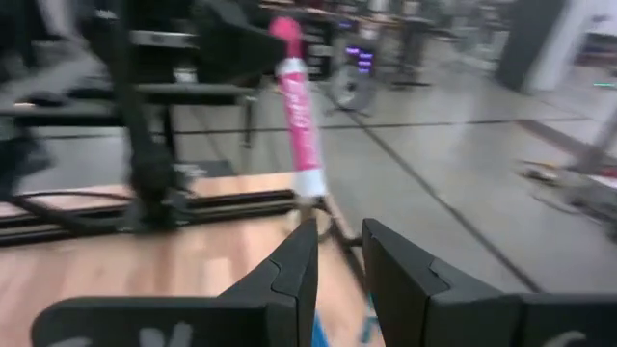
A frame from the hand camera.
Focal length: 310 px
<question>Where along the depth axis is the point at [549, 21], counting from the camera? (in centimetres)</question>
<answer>The camera is 456.6 centimetres from the point at [549, 21].</answer>
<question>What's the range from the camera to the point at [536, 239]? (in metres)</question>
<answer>It's roughly 2.098 metres from the lens.</answer>
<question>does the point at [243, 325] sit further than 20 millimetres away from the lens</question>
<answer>Yes</answer>
